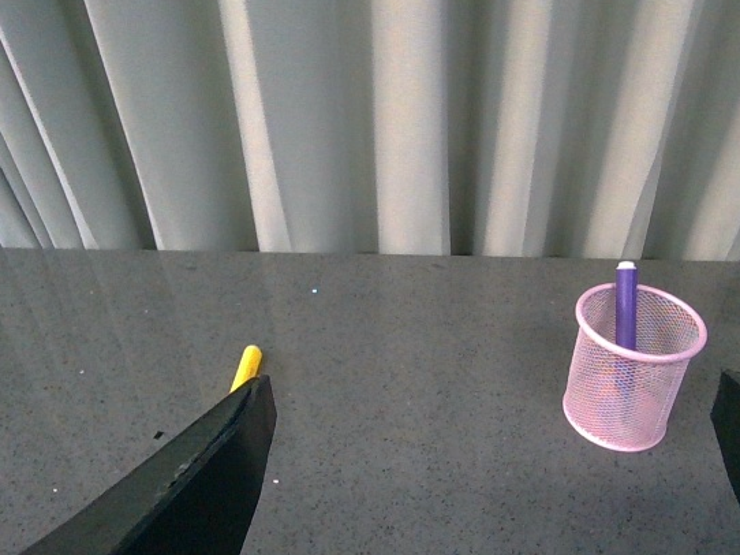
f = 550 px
Where is the yellow marker left-right relative to the gripper fingers, and how far? Measure in centimeters. A rough figure will do. -> My estimate is 17 centimeters to the left.
In the approach direction, what's the distance between the fingertips and the yellow marker? Measure in centimeters. A rough figure will do. -> 29 centimeters in the pointing direction.
Ignoring left-right and up-down, how far ahead of the fingers along the gripper's axis is the purple pen? Measure in centimeters. A rough figure will do. -> Approx. 28 centimeters.
How far to the left or right of where the gripper is pointing is the purple pen? Measure in centimeters. A rough figure will do. -> 13 centimeters to the right, approximately.
